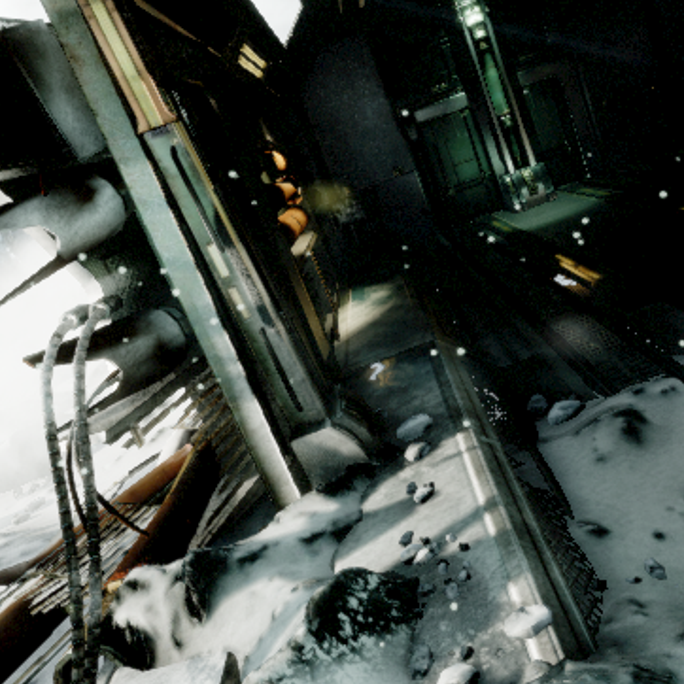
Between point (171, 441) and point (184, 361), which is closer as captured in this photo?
point (184, 361)

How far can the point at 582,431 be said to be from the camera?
11.4 ft

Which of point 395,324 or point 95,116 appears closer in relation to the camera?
point 95,116

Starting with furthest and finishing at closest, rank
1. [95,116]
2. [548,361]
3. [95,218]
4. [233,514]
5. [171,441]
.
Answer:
1. [171,441]
2. [548,361]
3. [233,514]
4. [95,218]
5. [95,116]

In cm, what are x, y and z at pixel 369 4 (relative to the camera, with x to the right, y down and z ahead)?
(41, -511, 857)

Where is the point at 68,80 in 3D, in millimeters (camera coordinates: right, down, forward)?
(-1300, -1281, 3001)

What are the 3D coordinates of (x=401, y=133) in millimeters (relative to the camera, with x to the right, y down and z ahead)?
(1152, -4021, 11112)

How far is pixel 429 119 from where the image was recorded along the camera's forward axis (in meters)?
11.0

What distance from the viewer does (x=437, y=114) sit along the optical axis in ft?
36.0

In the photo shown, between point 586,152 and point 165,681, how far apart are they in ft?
36.9

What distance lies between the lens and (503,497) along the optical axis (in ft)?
9.10

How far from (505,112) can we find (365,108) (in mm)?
2638

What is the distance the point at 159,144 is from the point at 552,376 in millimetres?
3212

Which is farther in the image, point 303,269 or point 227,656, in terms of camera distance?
point 303,269

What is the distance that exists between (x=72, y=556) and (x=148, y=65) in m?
1.97

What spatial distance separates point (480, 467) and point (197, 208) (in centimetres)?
182

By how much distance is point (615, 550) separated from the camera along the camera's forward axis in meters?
2.60

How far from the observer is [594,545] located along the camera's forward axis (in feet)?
8.70

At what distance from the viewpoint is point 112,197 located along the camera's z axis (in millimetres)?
3109

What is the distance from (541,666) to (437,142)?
1051 centimetres

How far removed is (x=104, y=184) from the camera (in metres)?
3.09

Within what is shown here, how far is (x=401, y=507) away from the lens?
3.02 meters

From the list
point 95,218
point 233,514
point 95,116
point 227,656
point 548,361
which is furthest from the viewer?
point 548,361
